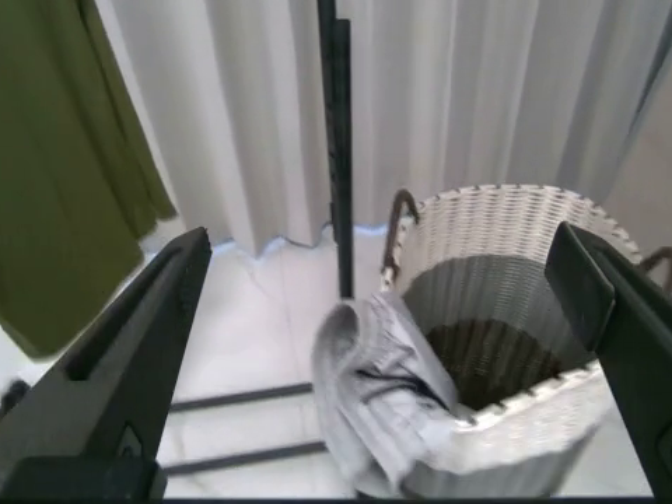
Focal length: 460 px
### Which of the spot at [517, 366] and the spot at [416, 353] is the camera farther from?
The spot at [517, 366].

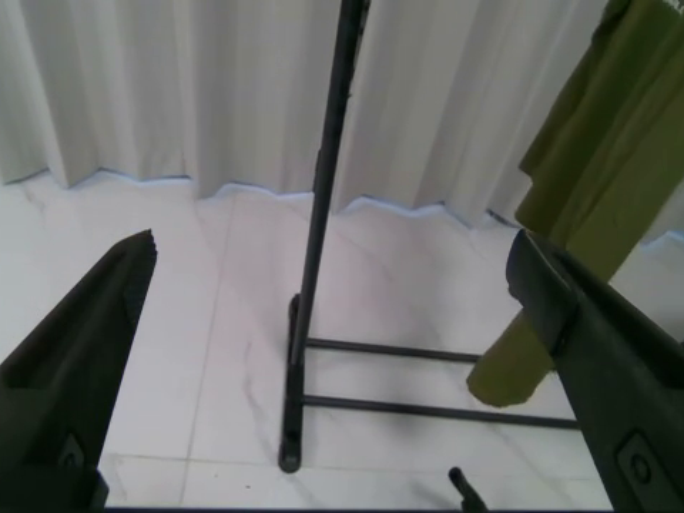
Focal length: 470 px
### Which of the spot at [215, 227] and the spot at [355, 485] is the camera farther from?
The spot at [215, 227].

